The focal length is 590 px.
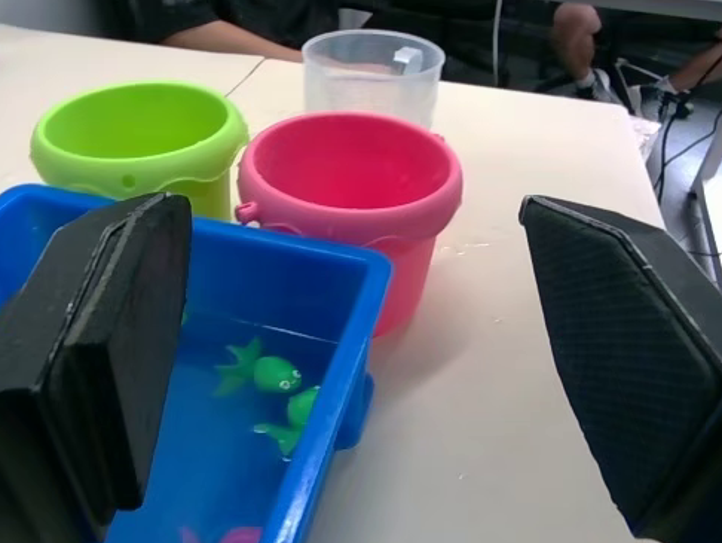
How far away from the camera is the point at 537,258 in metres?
0.097

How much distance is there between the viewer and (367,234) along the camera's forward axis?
27.3cm

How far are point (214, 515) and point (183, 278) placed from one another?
0.169 metres

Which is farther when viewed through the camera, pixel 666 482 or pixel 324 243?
pixel 324 243

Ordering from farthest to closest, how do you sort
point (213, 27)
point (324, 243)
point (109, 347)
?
point (213, 27) → point (324, 243) → point (109, 347)

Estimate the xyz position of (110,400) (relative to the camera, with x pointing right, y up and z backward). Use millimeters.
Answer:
(-27, -14, -61)

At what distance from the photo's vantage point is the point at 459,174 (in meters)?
0.294

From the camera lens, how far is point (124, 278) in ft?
0.210

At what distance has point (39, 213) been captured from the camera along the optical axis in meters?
0.287

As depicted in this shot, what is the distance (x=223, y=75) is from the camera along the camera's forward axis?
0.679 meters

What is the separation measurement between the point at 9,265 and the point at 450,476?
240 mm

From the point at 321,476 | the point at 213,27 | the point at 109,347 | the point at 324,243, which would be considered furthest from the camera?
the point at 213,27

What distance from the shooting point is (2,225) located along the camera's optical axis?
0.273 m

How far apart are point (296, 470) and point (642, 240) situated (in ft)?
0.448

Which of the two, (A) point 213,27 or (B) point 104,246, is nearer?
(B) point 104,246

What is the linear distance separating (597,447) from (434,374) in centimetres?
23.1

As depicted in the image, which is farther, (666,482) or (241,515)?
(241,515)

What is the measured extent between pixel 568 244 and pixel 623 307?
17 mm

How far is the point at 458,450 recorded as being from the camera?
0.274 meters

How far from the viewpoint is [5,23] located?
770 millimetres

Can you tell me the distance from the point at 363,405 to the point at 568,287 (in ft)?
0.649

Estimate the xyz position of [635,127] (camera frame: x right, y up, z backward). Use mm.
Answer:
(280, 148, -598)

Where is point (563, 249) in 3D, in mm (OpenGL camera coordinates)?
(30, 3, -87)
